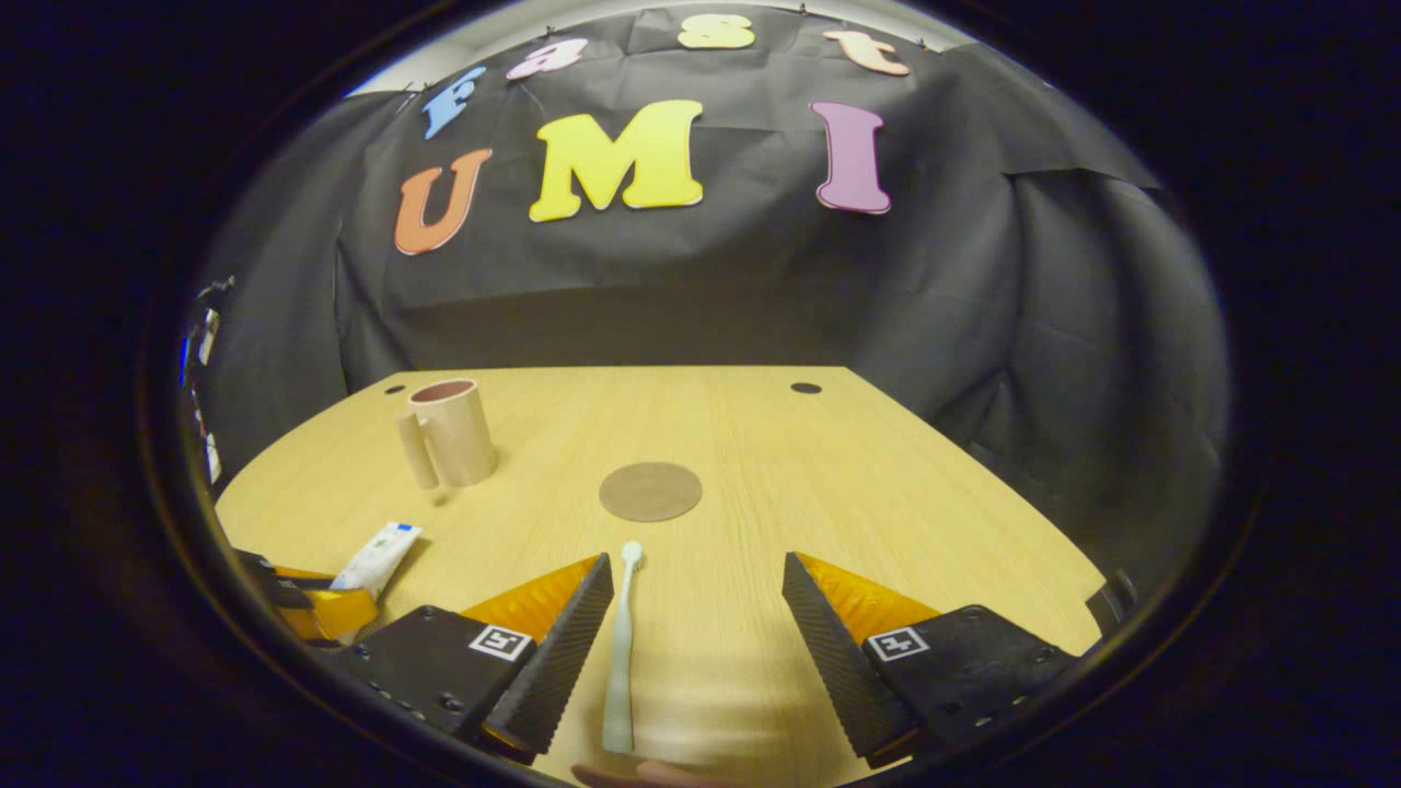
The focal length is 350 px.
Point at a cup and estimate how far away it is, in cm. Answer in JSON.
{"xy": [451, 432], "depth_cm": 25.6}
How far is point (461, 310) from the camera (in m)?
0.626
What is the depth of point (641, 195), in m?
0.564
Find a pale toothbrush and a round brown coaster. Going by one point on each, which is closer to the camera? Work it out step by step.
Pale toothbrush: at (622, 647), depth ≈ 14.0 cm
Round brown coaster: at (650, 491), depth ≈ 29.1 cm
Compare the depths: 14.0 < 29.1
Closer to the camera: pale toothbrush
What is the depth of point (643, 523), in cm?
25.2
